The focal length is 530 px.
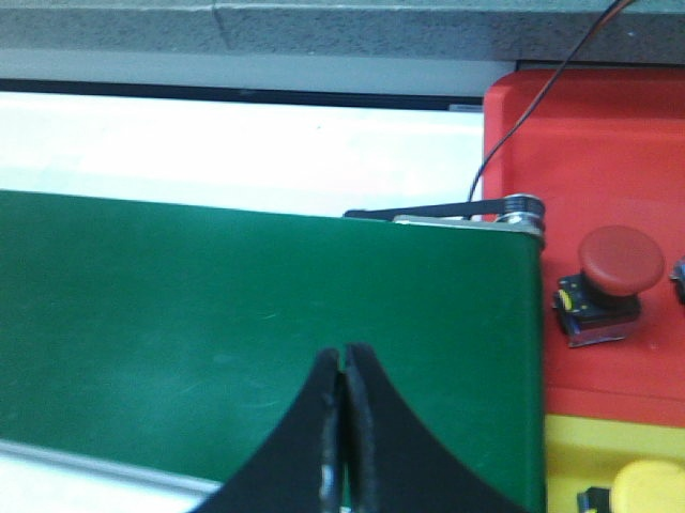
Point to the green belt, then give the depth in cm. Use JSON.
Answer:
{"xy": [247, 322], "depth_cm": 26.8}

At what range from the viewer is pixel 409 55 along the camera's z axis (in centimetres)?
38.5

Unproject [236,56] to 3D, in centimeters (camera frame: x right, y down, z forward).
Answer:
(-8.4, -15.3, 43.0)

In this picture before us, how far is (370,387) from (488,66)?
14.02 inches

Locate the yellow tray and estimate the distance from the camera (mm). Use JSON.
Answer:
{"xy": [578, 454], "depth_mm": 255}

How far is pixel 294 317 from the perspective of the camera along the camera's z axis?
266 mm

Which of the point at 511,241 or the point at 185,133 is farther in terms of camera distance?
the point at 185,133

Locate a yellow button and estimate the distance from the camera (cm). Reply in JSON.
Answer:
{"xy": [644, 488], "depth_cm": 19.8}

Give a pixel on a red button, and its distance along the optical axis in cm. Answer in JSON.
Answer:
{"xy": [620, 262], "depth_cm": 25.2}

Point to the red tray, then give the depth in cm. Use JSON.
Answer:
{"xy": [599, 140], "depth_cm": 39.1}

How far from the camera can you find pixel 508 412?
0.228 metres

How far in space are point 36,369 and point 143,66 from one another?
11.66 inches

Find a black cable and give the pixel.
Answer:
(538, 98)

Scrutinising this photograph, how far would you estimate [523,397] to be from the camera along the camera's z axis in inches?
9.09

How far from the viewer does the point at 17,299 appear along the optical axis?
29.4cm

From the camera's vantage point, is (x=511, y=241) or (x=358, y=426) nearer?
(x=358, y=426)

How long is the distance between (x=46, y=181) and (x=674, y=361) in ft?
1.543

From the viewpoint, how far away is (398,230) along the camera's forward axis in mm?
286

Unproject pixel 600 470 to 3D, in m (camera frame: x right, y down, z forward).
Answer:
(0.126, 0.109, 0.256)

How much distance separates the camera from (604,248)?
10.11 inches

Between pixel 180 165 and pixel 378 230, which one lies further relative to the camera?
pixel 180 165

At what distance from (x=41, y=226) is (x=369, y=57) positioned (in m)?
0.257

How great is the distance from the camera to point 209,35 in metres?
0.404
